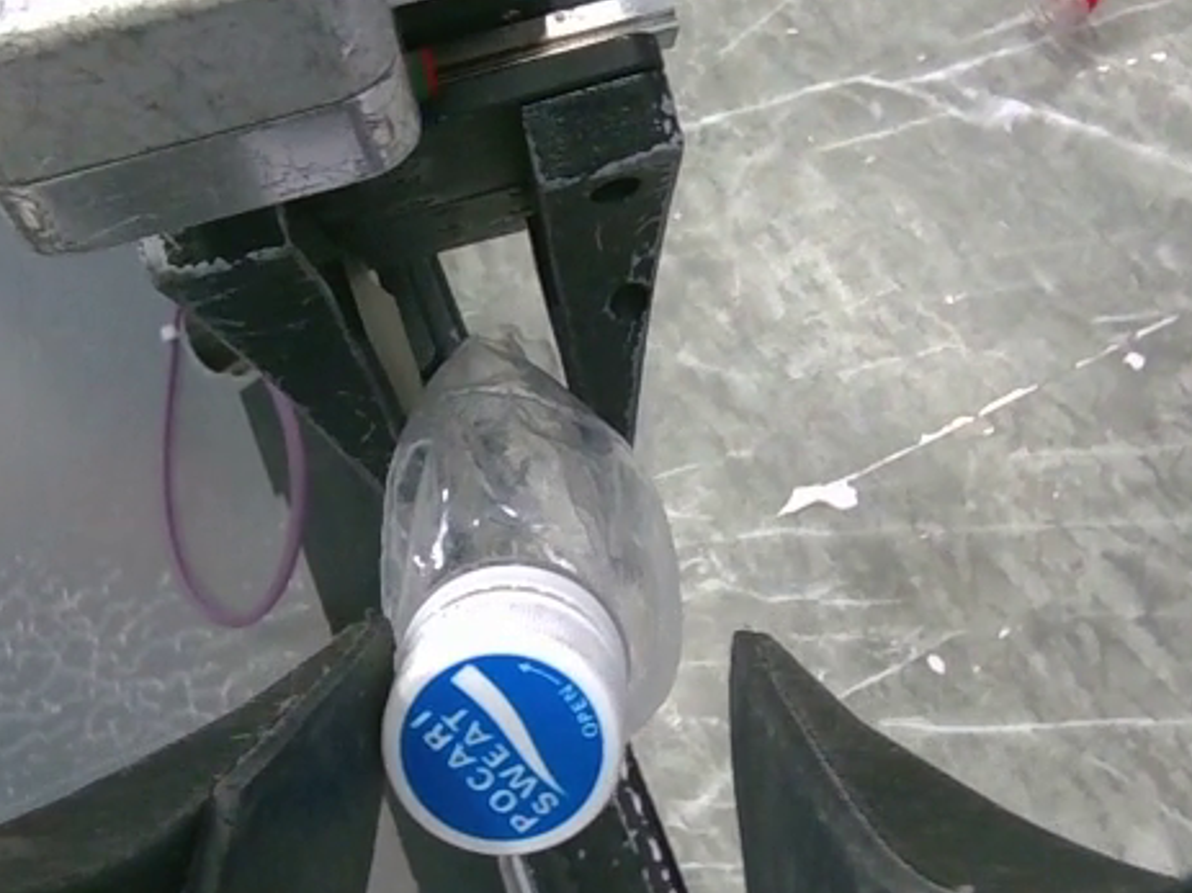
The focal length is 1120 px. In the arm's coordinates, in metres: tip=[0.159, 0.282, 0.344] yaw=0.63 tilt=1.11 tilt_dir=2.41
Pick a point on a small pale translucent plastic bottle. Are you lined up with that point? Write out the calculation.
Small pale translucent plastic bottle: at (531, 570)
Going straight down, the gripper lands at: (558, 652)
Offset right in the image ≈ 0.001 m
Offset up in the image ≈ 0.009 m
Image right, in the arm's axes = (cos(yaw), sin(yaw)) = (cos(0.63), sin(0.63)) = (0.808, 0.589)
Image up, in the arm's axes = (-sin(yaw), cos(yaw)) = (-0.589, 0.808)
Move = offset right × image right + offset up × image up = 0.001 × (0.808, 0.589) + 0.009 × (-0.589, 0.808) = (-0.004, 0.008) m
New position = tip + move = (0.159, 0.282) + (-0.004, 0.008) = (0.155, 0.290) m
Length of the move = √((-0.004)² + 0.008²) = 0.009 m
Lined up (within 0.02 m)? 0.009 < 0.02, so yes
